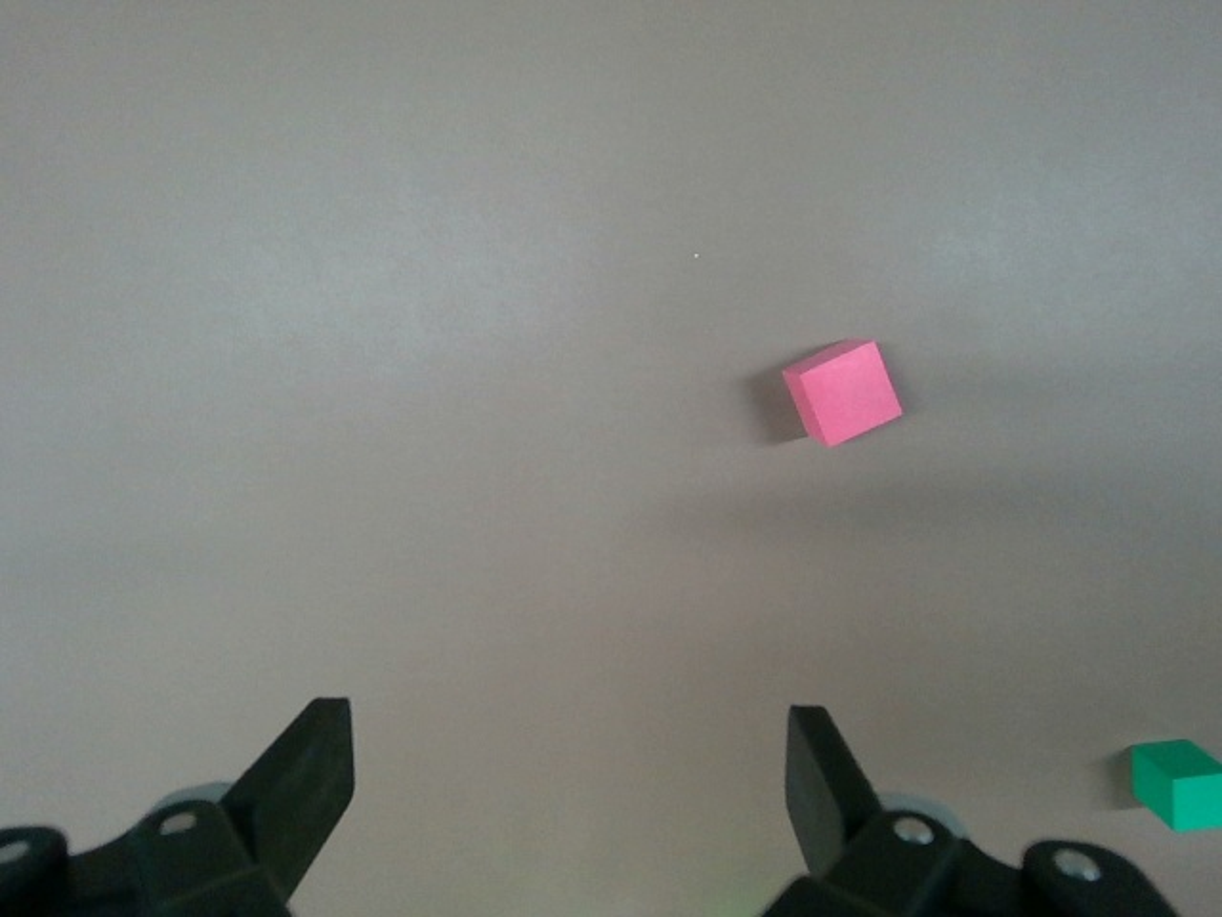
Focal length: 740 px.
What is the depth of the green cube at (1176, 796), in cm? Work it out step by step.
True size ≈ 7.2 cm
Opposite edges: (1176, 742), (1176, 830)
Apparent size = 830 - 742 = 88 px
Distance from the camera = focal length * true size / apparent size = 740 * 7.2 / 88 = 60.5 cm
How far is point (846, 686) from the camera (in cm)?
64.3
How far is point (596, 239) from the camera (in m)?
0.578
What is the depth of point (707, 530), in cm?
61.9
